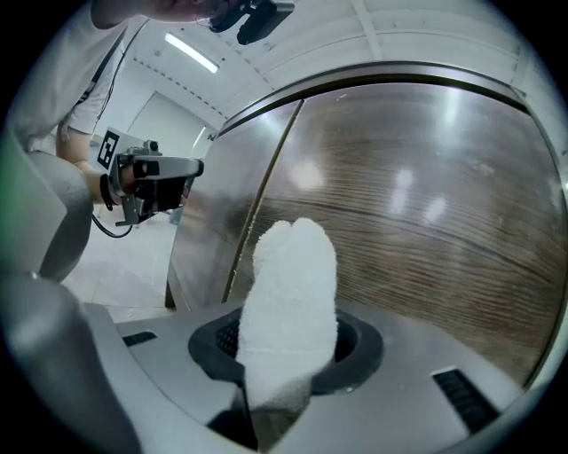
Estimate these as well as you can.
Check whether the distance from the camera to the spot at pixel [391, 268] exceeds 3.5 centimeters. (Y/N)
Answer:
Y
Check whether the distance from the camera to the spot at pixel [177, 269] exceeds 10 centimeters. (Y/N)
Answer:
Y
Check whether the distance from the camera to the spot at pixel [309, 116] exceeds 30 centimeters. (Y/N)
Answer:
N
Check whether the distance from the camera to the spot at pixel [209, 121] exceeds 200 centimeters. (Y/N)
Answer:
Y
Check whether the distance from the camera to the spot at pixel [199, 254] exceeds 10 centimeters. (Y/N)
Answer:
Y
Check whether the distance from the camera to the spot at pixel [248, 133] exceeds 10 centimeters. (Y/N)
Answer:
Y
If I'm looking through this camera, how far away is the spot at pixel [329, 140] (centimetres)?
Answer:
13 centimeters
